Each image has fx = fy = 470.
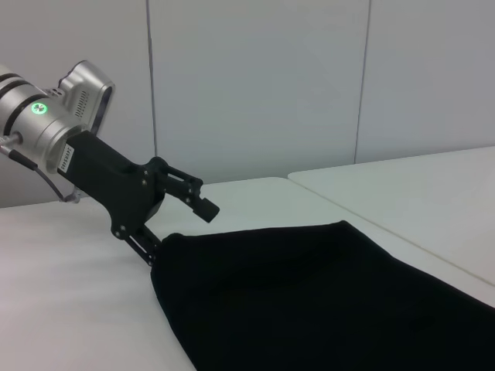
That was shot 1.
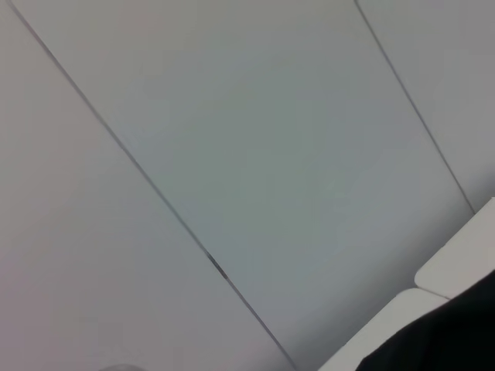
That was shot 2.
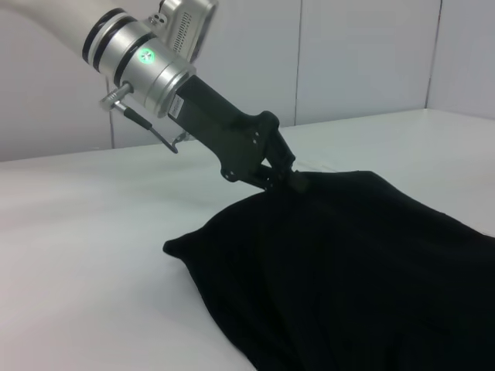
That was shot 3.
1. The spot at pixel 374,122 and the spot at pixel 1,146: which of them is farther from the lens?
The spot at pixel 374,122
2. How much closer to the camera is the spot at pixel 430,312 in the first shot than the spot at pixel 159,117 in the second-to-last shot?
0.217 m
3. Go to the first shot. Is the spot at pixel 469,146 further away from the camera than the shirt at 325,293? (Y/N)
Y
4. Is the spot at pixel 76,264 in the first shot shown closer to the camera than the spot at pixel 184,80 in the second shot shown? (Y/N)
Y
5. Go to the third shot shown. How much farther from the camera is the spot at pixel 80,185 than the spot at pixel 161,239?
0.148 m
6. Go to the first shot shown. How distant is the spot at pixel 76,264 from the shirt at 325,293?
0.261 m
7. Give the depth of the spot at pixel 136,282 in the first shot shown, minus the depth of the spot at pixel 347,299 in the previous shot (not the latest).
-0.289 m
